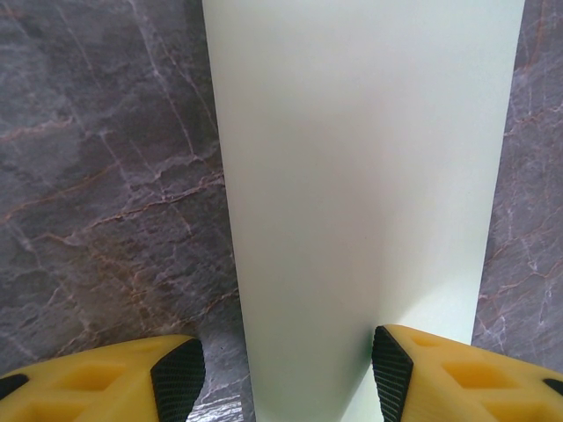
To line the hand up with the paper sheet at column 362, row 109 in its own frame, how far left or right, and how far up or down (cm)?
1.9 cm to the right, 5.8 cm up

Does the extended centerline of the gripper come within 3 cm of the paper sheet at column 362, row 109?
no

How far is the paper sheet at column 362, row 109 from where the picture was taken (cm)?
8.3 cm

